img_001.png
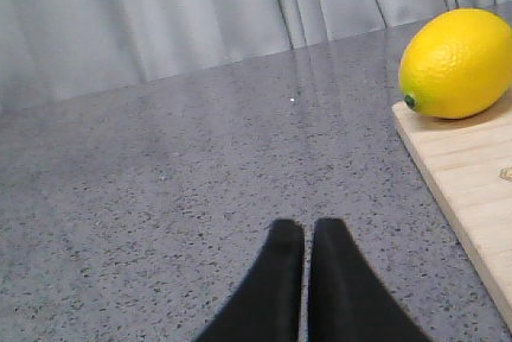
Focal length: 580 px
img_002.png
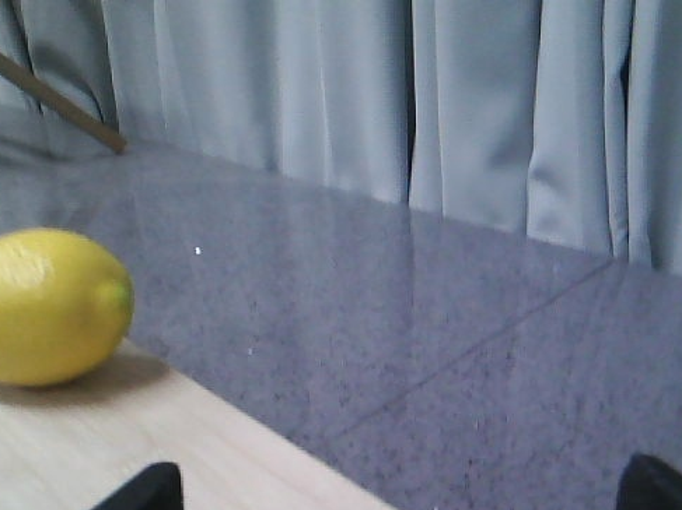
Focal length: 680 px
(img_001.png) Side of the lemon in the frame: right.
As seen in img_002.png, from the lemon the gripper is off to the right.
